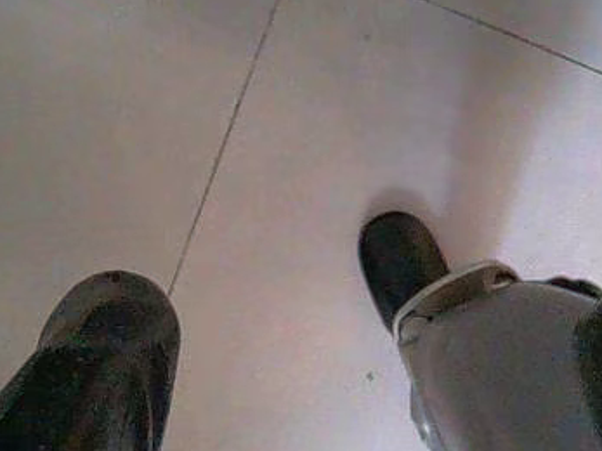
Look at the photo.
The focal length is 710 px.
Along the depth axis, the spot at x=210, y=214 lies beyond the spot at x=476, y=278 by twenty-four centimetres.
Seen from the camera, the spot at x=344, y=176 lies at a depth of sixty-one centimetres.
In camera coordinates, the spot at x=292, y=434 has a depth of sixty-three centimetres.
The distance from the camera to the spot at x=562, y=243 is sixty-two centimetres.
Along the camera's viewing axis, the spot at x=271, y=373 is sixty-three centimetres out.
